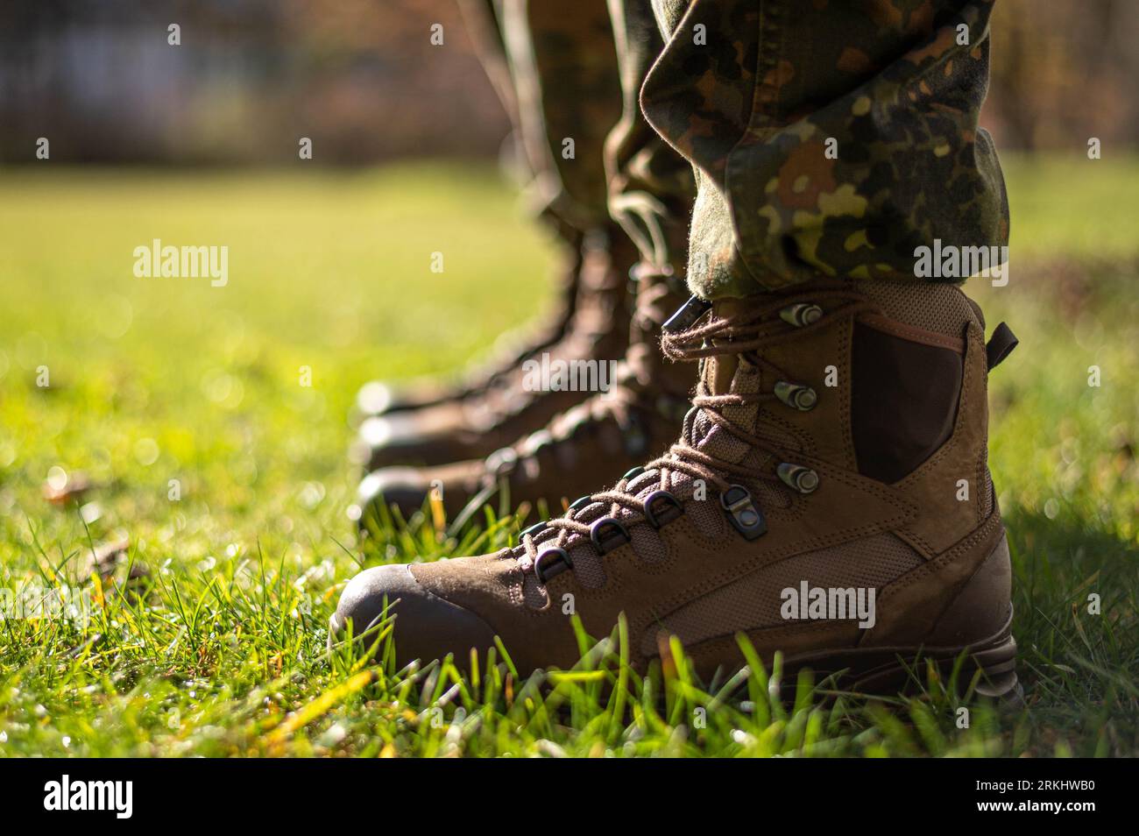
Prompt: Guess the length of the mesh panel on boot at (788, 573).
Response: 126 millimeters

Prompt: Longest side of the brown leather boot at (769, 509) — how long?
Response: 306 millimeters

